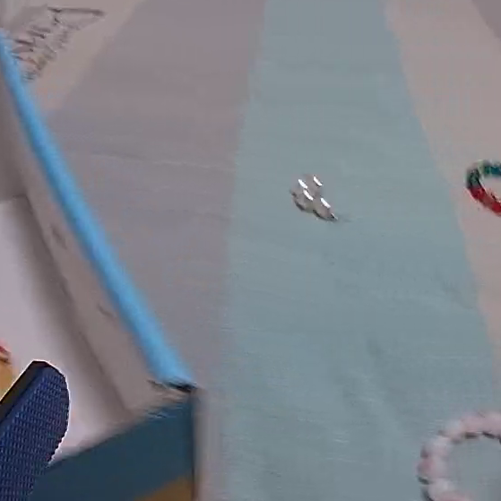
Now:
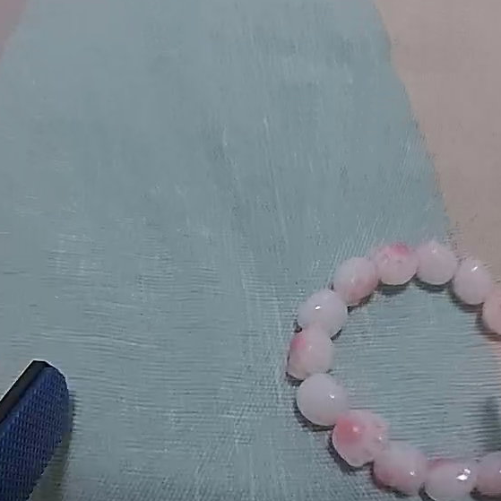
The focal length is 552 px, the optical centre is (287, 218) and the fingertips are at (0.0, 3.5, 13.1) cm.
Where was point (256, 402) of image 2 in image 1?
[406, 492]
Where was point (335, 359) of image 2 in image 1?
[445, 471]
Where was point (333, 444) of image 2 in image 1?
out of view
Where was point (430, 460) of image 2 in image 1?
out of view
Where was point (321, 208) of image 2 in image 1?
[436, 389]
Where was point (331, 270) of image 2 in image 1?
[441, 425]
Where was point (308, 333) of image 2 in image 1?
[431, 457]
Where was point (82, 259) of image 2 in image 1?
[309, 412]
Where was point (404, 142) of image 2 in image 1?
[481, 350]
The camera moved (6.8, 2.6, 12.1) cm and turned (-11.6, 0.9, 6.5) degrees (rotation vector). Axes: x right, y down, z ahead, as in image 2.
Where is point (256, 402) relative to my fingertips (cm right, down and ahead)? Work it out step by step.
Match in image 1: (406, 492)
Lens distortion: too large to triangulate
Estimated depth ≈ 12.3 cm
Right of the camera ≈ -0.7 cm
Down from the camera ≈ 4.3 cm
Offset = (right, down, depth) - fingertips = (-0.7, 4.3, 12.3) - (0.0, 3.5, 13.1) = (-0.7, 0.8, -0.8) cm
Would closing now pinch that exact spot? yes
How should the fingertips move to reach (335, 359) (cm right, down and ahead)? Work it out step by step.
Match in image 1: (445, 471)
Lens distortion: too large to triangulate
Estimated depth ≈ 13.0 cm
Right of the camera = (x - centre x) × depth / focal length = (335 - 287) × 13.0 / 552 = 1.1 cm
Down from the camera = (y - centre y) × depth / focal length = (359 - 218) × 13.0 / 552 = 3.3 cm
Offset = (right, down, depth) - fingertips = (1.1, 3.3, 13.0) - (0.0, 3.5, 13.1) = (1.1, -0.2, -0.1) cm
Would closing now pinch that exact spot? yes
